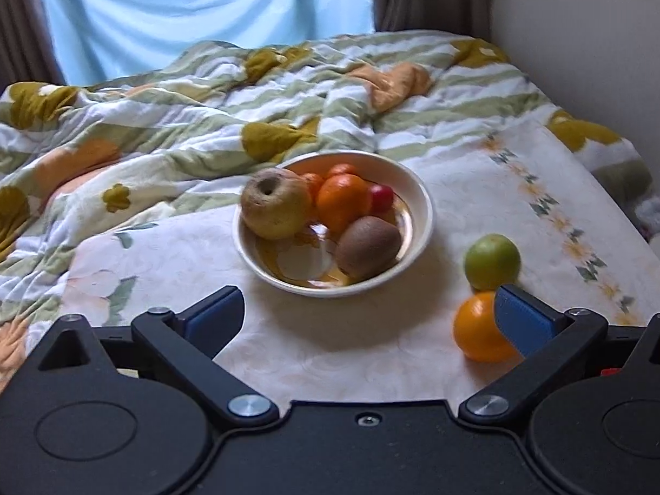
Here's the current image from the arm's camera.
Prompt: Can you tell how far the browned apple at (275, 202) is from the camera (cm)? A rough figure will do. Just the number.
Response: 36

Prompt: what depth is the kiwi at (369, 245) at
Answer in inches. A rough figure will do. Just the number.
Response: 14

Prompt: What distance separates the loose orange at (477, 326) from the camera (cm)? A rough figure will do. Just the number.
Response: 28

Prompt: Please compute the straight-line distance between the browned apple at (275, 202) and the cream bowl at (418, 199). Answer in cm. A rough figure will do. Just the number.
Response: 15

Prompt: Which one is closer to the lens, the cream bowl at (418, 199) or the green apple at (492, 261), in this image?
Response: green apple

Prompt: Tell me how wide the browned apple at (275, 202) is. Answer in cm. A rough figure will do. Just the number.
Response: 7

